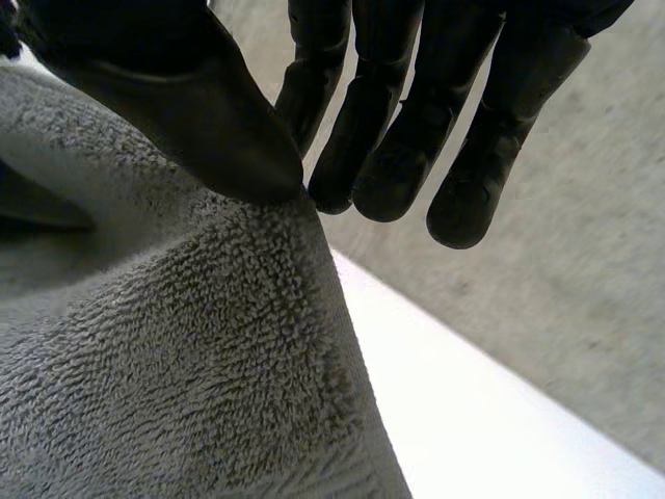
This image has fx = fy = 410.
distance from camera to pixel (386, 210) in cm? Roughly is fine. Number only.
12

Please tell me the depth of pixel (407, 324) as seen from the camera. (Unit: cm) Roughly is fine. Number only.
64

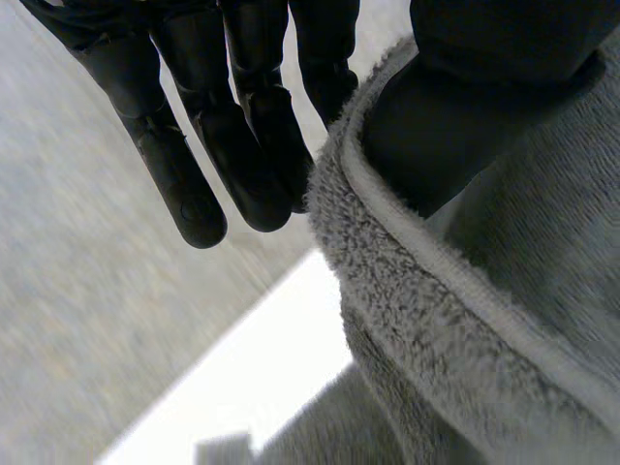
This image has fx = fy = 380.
distance from camera to pixel (128, 184) in cm? Roughly is fine. Number only.
62

Please tell me the depth of pixel (171, 270) as seen from the camera. (Unit: cm) Roughly is fine. Number only.
64

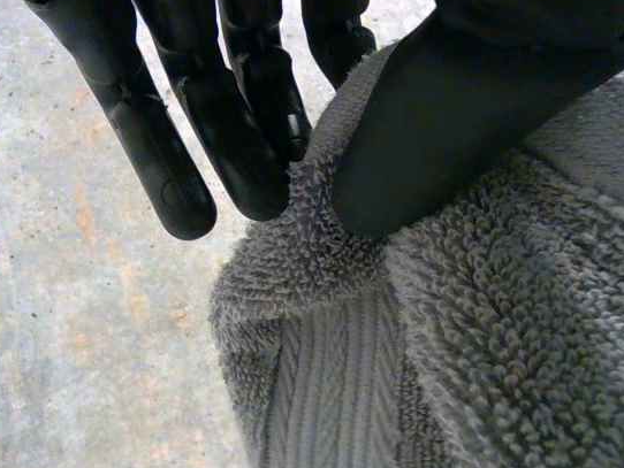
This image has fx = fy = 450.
distance from camera to pixel (43, 135) in cm? Roughly is fine. Number only.
71

Please tell me the depth of pixel (162, 440) as seen from the camera. (Unit: cm) Roughly is fine. Number only.
66

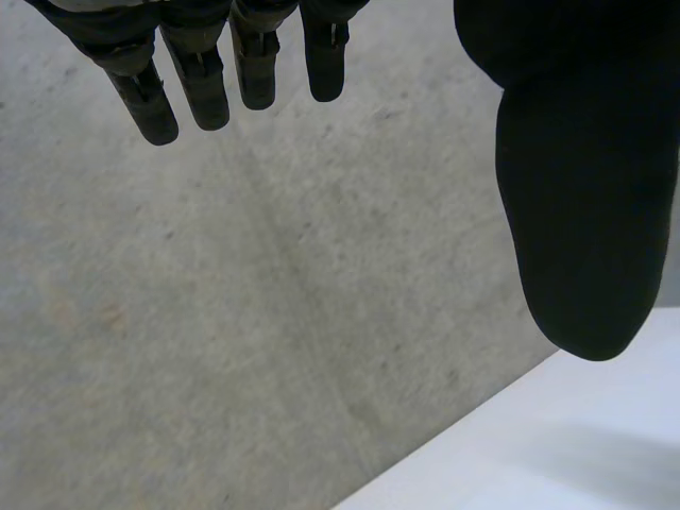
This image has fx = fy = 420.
distance from camera to pixel (75, 356) in cm? Roughly is fine. Number only.
57

Please tell me the depth of pixel (406, 104) as seen from the camera. (Unit: cm) Roughly is fine. Number only.
82

